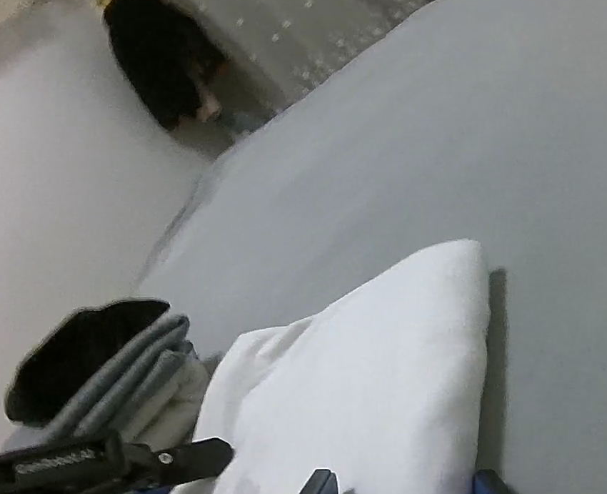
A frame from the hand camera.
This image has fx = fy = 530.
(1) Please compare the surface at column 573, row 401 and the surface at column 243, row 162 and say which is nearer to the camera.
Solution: The surface at column 573, row 401, by the look of it.
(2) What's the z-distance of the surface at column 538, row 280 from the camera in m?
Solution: Approximately 0.190 meters.
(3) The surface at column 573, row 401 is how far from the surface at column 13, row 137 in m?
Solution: About 2.374 meters, straight-line.
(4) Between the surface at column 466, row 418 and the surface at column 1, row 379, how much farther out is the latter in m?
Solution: Looks like 1.434 meters.
